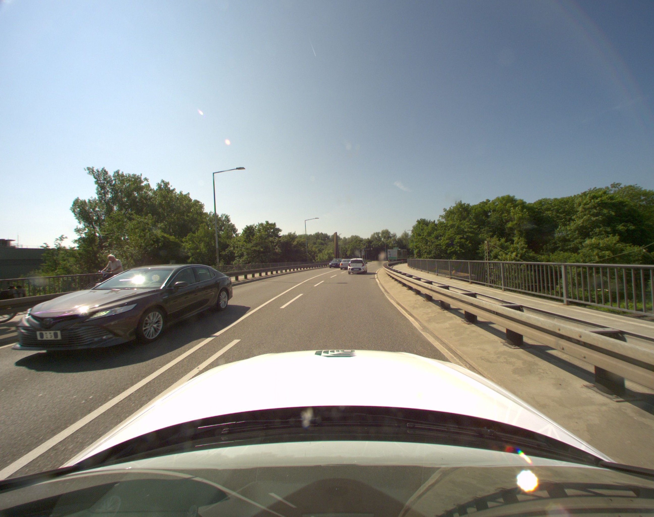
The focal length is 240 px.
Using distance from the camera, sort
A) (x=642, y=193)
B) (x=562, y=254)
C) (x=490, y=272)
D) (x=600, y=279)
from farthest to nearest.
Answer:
(x=642, y=193), (x=562, y=254), (x=490, y=272), (x=600, y=279)

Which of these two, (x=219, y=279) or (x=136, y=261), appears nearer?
(x=219, y=279)

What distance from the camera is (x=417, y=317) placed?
606 cm

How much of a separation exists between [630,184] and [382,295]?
3465 inches

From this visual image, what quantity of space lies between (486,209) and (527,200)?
963cm

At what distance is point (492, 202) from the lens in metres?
66.6

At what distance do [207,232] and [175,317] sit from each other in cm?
5181

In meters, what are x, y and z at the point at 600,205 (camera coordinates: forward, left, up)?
(52.50, -57.74, 10.93)

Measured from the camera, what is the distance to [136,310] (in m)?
4.80

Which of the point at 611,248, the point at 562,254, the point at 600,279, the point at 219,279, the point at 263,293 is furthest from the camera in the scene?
the point at 562,254

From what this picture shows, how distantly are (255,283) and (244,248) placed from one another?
25.4 metres

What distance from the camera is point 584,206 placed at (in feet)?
174

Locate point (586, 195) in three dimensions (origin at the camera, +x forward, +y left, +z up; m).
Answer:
(62.08, -64.65, 15.47)

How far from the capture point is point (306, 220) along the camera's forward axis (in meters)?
44.3

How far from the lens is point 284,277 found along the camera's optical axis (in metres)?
21.6

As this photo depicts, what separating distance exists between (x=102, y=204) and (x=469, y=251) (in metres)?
88.7

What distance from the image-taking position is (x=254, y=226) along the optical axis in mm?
44980

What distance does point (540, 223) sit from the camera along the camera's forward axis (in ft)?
228

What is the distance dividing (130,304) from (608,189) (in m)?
98.4

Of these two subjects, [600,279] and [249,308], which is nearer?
[600,279]

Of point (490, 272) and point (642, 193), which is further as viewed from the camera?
point (642, 193)

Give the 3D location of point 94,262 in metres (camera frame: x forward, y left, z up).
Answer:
(35.35, 34.30, -0.75)

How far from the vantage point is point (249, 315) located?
6941mm
